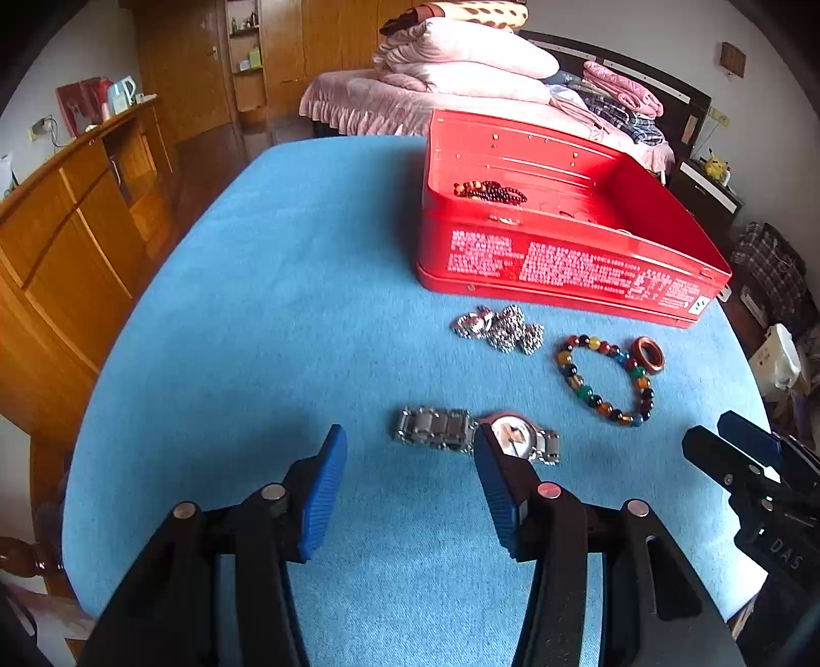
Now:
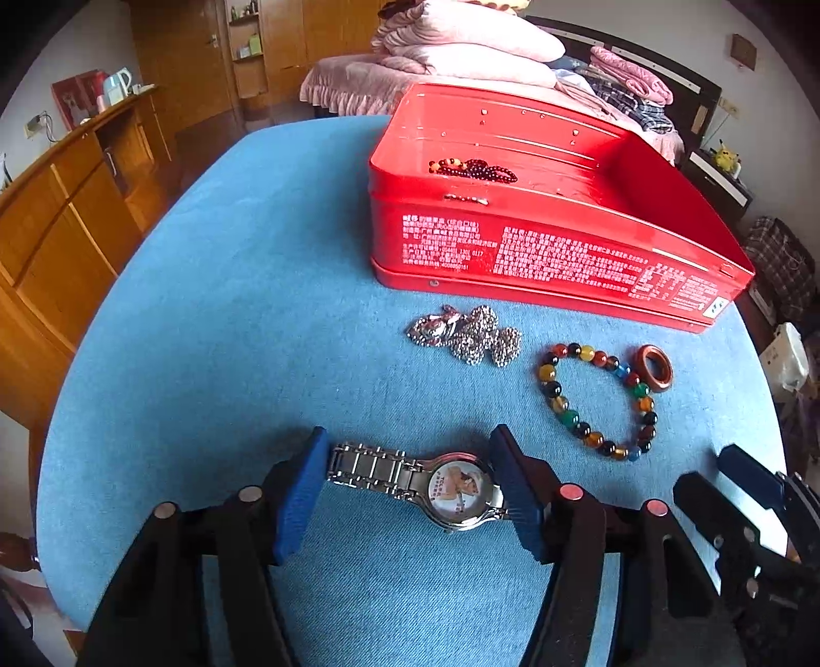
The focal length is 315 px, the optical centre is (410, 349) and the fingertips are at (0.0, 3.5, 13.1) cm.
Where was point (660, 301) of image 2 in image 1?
[651, 301]
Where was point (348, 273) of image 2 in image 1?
[395, 277]
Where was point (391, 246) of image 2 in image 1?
[439, 256]
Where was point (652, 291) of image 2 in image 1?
[644, 293]
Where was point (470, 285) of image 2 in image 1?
[500, 289]
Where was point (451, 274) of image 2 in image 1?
[485, 280]
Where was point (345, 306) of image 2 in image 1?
[397, 305]
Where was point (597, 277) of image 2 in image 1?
[600, 282]
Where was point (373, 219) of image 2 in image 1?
[422, 233]
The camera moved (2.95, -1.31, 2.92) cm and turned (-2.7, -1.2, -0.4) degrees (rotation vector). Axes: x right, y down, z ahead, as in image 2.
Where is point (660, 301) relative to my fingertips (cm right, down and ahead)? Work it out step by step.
Same point in image 1: (651, 301)
Lens distortion: too large to triangulate
Estimated depth: about 14.1 cm
Right of the camera: about 14.8 cm
Down from the camera: about -2.8 cm
Offset = (right, down, depth) - fingertips = (14.8, -2.8, 14.1) - (0.0, 3.5, 13.1) = (14.8, -6.3, 1.0) cm
Would closing now pinch that exact spot? no
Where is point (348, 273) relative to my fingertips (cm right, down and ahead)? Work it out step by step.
Same point in image 1: (395, 277)
Lens distortion: small
Without the rotation = (395, 277) rotated by (2.7, 1.2, 0.4) degrees = (402, 261)
Disparity in x = 402 - 348 = 54 px
Pixels from centre = 402 - 410 = -8 px
Depth = (focal length * move right - pixels from centre * move ahead) / disparity = (315 * 2.95 - (-8) * 2.92) / 54 = (929.25 - (-23.36)) / 54 = 952.61 / 54 = 17.6 cm
Right of the camera: about -3.5 cm
Down from the camera: about -4.4 cm
Offset = (right, down, depth) - fingertips = (-3.5, -4.4, 17.6) - (0.0, 3.5, 13.1) = (-3.5, -7.9, 4.5) cm
Would closing now pinch that exact spot? no
